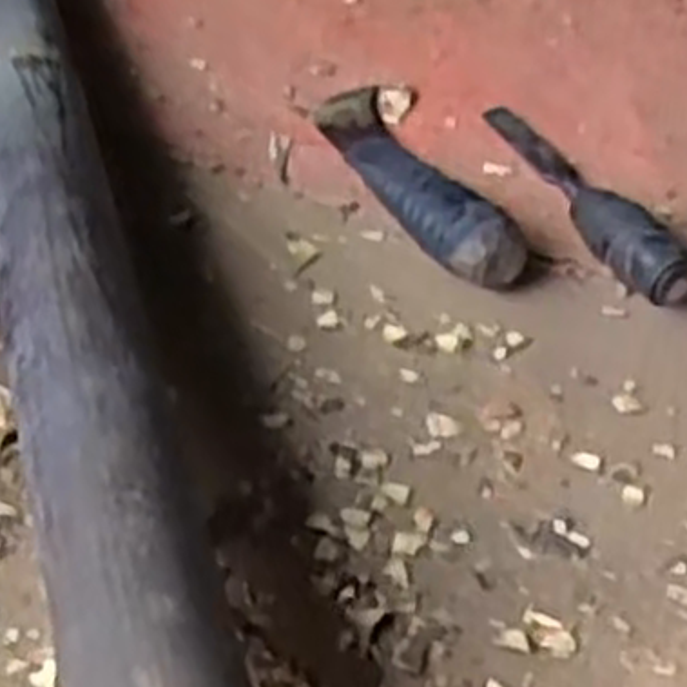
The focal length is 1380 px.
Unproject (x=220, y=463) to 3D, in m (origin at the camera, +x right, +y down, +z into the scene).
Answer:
(-0.056, 0.054, 0.636)

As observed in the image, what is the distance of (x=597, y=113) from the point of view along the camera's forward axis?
2.779 feet

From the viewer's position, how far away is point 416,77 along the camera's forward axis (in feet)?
2.87

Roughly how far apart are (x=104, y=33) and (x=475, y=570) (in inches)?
17.57

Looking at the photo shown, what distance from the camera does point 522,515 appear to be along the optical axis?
63.4cm

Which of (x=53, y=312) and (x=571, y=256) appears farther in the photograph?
(x=571, y=256)

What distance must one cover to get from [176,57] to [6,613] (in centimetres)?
42.8

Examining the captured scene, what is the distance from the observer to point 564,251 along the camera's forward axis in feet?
2.50

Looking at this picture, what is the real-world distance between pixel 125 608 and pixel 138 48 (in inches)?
19.46

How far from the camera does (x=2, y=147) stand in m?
0.68

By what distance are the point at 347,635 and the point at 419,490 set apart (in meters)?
0.09

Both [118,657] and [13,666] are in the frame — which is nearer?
[118,657]

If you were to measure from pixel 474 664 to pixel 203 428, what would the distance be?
16.7 cm

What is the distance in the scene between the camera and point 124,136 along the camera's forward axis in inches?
31.36

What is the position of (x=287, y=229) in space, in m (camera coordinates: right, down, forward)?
(-0.032, -0.064, 0.772)

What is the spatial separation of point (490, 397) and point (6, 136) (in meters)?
0.27

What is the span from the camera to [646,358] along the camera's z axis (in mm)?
713

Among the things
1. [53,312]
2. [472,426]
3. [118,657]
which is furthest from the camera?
[472,426]

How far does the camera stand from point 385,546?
2.017ft

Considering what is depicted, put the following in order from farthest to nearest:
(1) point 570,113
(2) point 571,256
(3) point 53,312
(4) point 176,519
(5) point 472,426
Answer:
(1) point 570,113
(2) point 571,256
(5) point 472,426
(3) point 53,312
(4) point 176,519

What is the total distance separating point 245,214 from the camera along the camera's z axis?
30.65 inches

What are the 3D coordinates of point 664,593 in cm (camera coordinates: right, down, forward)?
(14.0, 10.8, 61.1)

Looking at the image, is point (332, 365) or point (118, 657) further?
point (332, 365)
